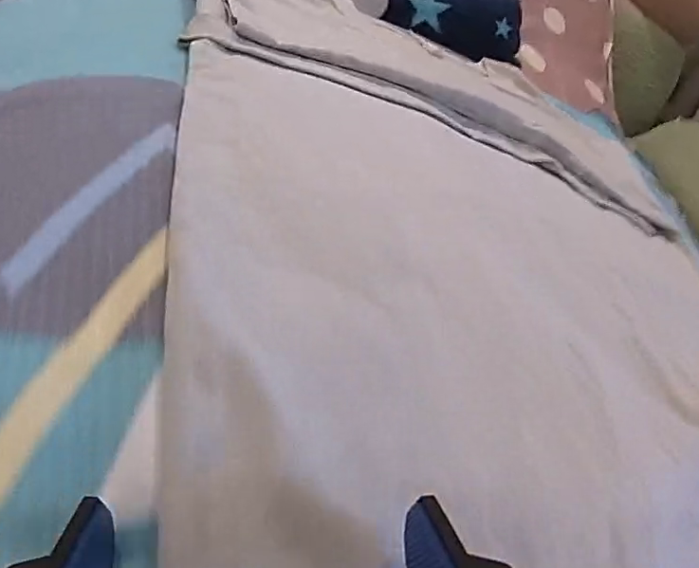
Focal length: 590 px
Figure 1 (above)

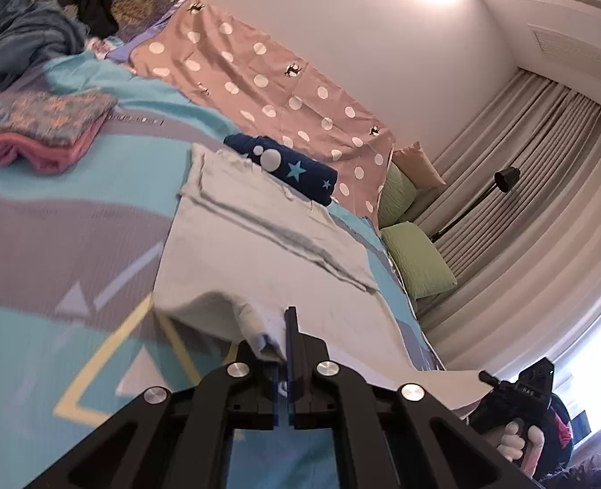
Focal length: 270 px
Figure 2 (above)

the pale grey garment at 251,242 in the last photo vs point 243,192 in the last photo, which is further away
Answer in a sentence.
Of the two, the pale grey garment at 251,242 in the last photo and point 243,192 in the last photo, the farther is point 243,192 in the last photo.
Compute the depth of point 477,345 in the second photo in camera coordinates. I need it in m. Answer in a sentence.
In camera coordinates, point 477,345 in the second photo has a depth of 1.181 m.
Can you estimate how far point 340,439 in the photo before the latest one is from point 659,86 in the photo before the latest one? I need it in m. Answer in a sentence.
The real-world distance between point 659,86 in the photo before the latest one and point 340,439 in the photo before the latest one is approximately 1.745 m.
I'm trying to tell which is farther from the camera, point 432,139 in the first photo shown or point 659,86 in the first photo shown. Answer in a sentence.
From the camera's viewpoint, the farther of point 432,139 in the first photo shown and point 659,86 in the first photo shown is point 659,86 in the first photo shown.
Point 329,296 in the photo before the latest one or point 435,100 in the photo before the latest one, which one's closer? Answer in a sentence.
Between point 435,100 in the photo before the latest one and point 329,296 in the photo before the latest one, the one that comes first in depth is point 329,296 in the photo before the latest one.
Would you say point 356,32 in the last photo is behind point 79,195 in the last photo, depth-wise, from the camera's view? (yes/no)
yes
